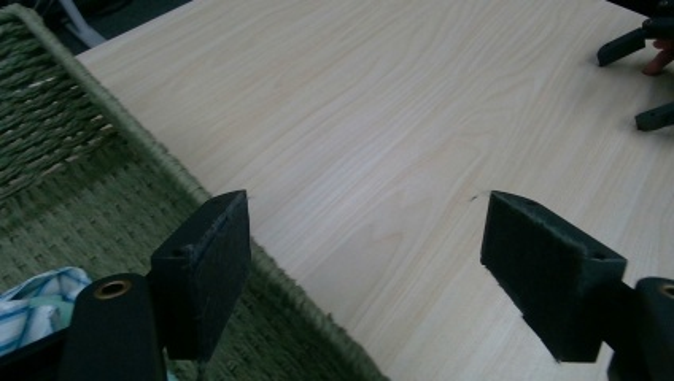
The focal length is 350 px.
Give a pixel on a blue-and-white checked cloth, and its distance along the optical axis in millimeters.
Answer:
(37, 305), 182 millimeters

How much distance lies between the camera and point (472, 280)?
246 millimetres

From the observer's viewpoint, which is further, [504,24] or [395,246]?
[504,24]

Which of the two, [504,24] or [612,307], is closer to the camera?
[612,307]

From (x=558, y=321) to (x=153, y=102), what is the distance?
35.0cm

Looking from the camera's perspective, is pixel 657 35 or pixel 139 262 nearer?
pixel 139 262

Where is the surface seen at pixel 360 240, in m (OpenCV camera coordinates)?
(0.017, 0.037, 0.258)

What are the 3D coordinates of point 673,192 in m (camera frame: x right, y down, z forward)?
(0.287, 0.002, 0.293)

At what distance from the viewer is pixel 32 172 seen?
260 millimetres

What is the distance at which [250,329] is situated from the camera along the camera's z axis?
21.9 centimetres

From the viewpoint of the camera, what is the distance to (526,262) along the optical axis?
0.084 m

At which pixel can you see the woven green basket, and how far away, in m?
(54, 135), 0.255 m

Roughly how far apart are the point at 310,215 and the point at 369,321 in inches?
3.50

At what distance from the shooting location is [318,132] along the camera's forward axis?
31.1cm

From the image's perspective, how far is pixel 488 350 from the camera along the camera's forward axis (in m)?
0.223

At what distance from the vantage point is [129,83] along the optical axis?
0.333 m

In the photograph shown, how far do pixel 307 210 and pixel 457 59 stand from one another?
0.242m

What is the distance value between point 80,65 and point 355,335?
21.9 centimetres

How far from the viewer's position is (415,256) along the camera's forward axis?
254mm
